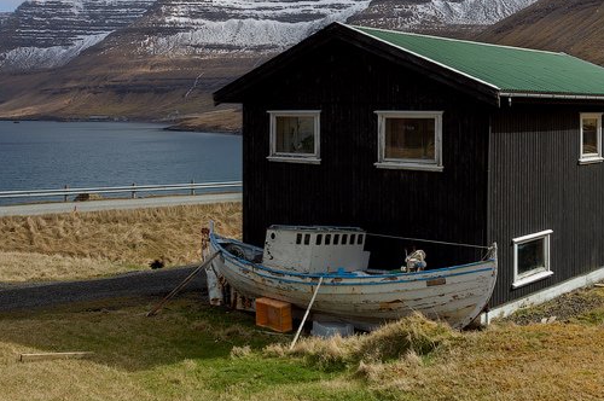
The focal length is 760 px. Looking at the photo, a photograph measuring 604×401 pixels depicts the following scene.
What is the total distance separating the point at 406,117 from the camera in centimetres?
1799

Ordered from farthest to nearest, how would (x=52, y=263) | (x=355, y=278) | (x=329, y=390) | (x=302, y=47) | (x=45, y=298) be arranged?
(x=52, y=263)
(x=45, y=298)
(x=302, y=47)
(x=355, y=278)
(x=329, y=390)

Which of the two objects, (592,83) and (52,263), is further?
(52,263)

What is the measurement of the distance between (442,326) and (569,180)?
656 cm

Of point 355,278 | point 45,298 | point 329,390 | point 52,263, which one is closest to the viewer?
point 329,390

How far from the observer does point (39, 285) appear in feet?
83.4

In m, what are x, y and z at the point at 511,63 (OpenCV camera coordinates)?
(5.95, -3.88, 20.85)

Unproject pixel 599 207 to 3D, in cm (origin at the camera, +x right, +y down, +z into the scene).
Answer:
(840, 19, 2081)

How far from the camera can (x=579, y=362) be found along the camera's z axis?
1255 centimetres

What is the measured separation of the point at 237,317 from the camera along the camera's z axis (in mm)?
19499

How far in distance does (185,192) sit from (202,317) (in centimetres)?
3513

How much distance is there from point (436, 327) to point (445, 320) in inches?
54.3

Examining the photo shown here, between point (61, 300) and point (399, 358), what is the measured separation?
40.1 feet

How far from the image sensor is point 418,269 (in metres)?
16.6

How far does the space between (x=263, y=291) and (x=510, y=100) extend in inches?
282

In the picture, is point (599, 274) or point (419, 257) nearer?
point (419, 257)

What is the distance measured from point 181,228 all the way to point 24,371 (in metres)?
26.8

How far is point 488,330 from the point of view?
1579 centimetres

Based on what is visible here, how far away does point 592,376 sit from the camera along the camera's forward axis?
38.4 feet

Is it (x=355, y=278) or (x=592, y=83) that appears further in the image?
(x=592, y=83)

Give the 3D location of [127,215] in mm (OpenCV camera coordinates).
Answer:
(-9142, 717, 41808)

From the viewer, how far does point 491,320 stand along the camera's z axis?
17.1 metres

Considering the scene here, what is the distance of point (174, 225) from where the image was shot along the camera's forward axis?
41.4m
